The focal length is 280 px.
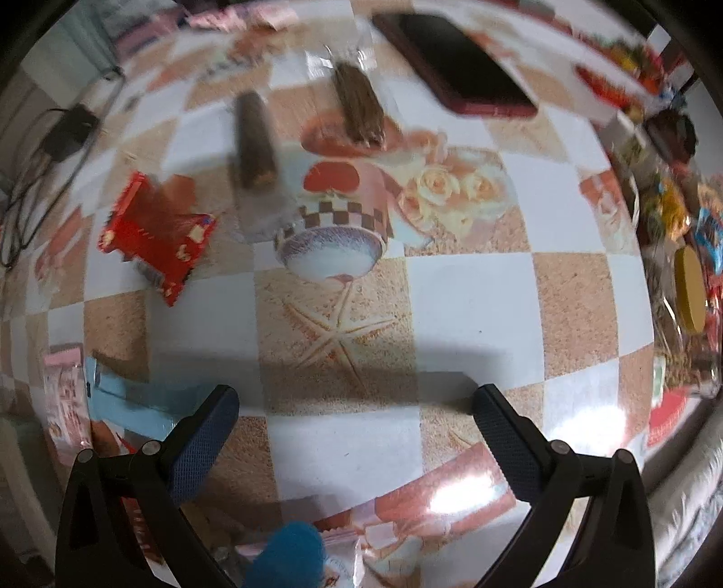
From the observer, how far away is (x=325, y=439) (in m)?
0.10

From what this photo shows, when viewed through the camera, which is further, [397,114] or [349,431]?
[397,114]

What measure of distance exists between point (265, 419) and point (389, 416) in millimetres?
51

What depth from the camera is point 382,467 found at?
0.10 meters

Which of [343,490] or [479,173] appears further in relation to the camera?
[479,173]

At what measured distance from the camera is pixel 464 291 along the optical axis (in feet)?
0.37

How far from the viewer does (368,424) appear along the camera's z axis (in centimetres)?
10.5

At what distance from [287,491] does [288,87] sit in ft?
0.73

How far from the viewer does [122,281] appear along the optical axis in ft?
0.38

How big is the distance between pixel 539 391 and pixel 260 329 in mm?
129

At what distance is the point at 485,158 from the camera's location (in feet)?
0.41

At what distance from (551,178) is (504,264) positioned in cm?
7.5

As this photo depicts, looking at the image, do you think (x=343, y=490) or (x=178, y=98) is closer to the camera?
(x=343, y=490)

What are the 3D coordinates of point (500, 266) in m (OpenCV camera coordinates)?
(0.066, -0.019, 0.115)

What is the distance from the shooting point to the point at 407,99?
0.13 m

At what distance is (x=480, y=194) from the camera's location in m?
0.12

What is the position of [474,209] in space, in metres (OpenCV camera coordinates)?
(0.057, -0.047, 0.120)

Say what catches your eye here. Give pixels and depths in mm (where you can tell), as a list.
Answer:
- checked starfish-print tablecloth (475, 298): 113 mm
- crinkly red foil snack packet (156, 235)
